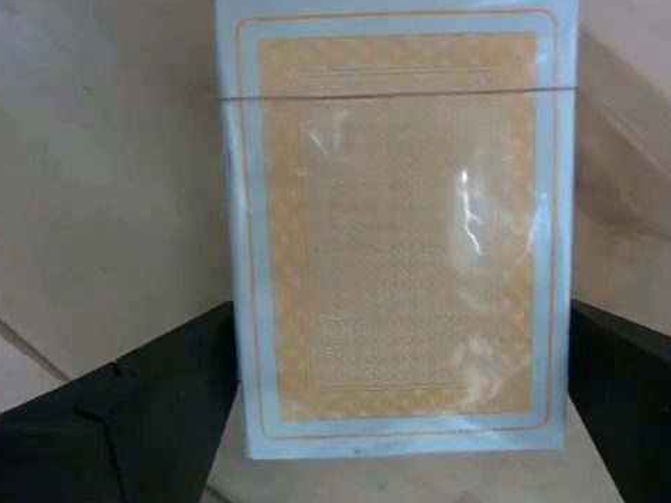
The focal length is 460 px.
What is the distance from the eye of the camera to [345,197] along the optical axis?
0.076 m

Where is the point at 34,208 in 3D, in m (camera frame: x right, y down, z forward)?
(-0.061, -0.009, 0.097)

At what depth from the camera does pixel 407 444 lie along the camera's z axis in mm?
82

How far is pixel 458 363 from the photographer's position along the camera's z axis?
8.0cm

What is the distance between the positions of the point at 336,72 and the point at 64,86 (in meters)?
0.058

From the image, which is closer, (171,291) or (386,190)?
(386,190)

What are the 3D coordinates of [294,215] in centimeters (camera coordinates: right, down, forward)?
(-0.7, -0.6, 7.6)

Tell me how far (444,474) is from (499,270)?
0.180 feet

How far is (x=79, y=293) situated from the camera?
10.0 centimetres

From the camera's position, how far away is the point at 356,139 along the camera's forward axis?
0.243 feet

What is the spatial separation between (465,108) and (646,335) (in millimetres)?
53

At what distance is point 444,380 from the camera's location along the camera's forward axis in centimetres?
8.0

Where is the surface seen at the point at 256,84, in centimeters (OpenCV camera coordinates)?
(-1.2, -2.6, 7.3)

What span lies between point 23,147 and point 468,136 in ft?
0.285

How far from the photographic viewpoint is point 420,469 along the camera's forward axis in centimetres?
10.4

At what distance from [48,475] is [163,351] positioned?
0.031 meters

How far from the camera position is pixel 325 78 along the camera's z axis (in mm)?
73

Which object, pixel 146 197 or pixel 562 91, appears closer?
pixel 562 91

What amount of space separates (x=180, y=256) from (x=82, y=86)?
0.038 m

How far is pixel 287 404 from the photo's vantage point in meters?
0.082
